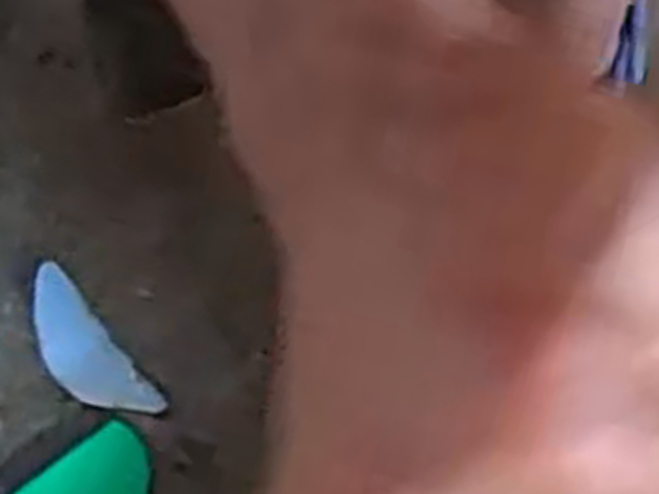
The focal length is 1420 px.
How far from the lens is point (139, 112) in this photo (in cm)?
61.0

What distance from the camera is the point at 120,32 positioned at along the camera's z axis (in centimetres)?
61.9

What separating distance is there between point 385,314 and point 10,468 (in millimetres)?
398

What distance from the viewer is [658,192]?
7.97 inches

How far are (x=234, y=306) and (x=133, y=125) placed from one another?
0.296ft

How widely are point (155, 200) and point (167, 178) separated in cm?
1.1

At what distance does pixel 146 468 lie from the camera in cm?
57.7

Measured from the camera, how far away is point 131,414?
0.582 m

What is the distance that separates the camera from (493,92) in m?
0.230

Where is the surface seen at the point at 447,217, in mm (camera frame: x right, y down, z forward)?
(18, -4, 210)

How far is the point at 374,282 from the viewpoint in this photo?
0.721 ft

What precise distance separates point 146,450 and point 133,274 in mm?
72

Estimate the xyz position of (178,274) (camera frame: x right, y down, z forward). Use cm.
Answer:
(-6.2, 1.1, 59.4)

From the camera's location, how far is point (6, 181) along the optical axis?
61.2 cm

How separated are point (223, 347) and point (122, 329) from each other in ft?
0.138

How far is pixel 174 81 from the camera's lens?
613 mm

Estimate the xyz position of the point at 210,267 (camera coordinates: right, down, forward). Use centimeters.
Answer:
(-4.9, 0.8, 59.4)

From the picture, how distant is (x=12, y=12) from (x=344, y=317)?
0.443 m
